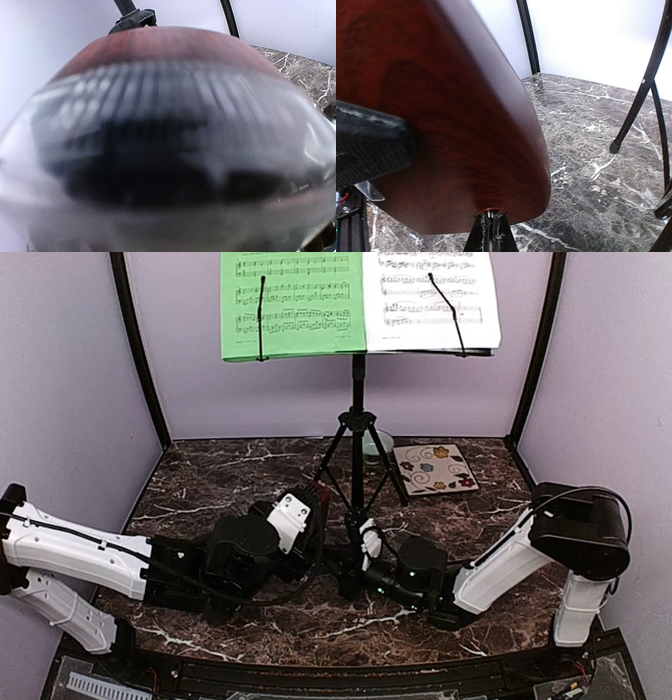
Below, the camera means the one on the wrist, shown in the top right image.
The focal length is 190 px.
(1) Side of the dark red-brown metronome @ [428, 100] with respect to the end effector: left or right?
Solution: Left.
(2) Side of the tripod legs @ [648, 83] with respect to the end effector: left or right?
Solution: Right.
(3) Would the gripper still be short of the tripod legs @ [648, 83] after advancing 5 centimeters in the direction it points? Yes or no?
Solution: Yes.
